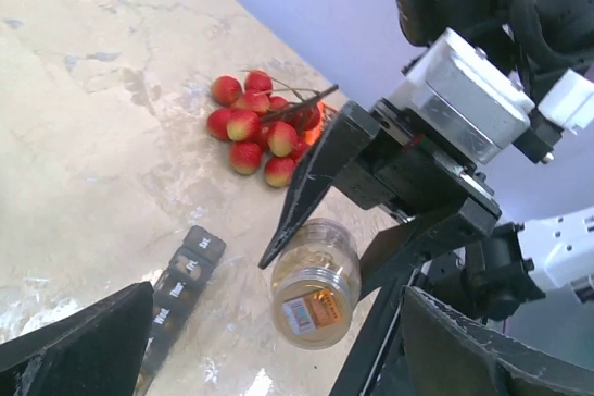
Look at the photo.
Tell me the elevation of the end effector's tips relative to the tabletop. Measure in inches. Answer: 10.3 inches
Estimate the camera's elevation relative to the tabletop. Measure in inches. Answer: 15.2 inches
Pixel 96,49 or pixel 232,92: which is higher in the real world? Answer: pixel 232,92
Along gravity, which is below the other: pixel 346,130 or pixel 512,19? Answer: pixel 346,130
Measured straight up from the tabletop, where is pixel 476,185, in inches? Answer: 10.8 inches
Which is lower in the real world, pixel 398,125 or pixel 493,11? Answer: pixel 398,125
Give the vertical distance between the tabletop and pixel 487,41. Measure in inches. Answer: 12.0 inches
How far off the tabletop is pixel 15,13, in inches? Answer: 0.0 inches
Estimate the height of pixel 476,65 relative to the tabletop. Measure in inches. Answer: 12.9 inches
